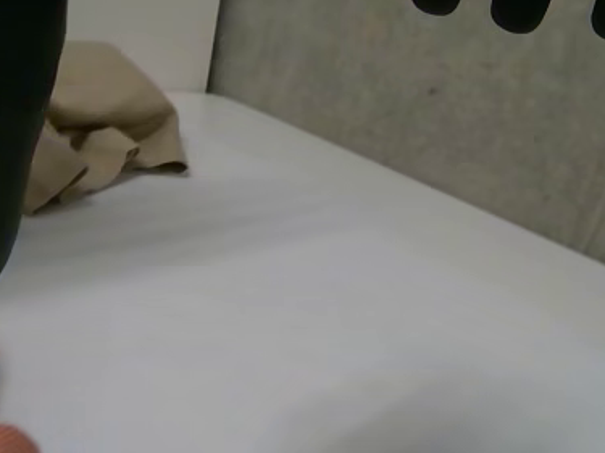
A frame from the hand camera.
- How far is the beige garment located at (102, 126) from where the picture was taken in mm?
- 521 millimetres
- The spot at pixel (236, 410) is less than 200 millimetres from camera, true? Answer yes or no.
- no
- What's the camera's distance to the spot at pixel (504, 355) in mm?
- 378 millimetres
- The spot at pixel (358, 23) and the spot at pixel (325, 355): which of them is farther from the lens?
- the spot at pixel (358, 23)
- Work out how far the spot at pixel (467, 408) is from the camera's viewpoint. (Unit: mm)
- 319 millimetres
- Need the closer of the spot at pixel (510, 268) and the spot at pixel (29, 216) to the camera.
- the spot at pixel (29, 216)
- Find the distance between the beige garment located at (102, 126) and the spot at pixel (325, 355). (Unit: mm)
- 295 millimetres
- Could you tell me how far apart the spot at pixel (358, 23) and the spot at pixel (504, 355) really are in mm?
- 491 millimetres
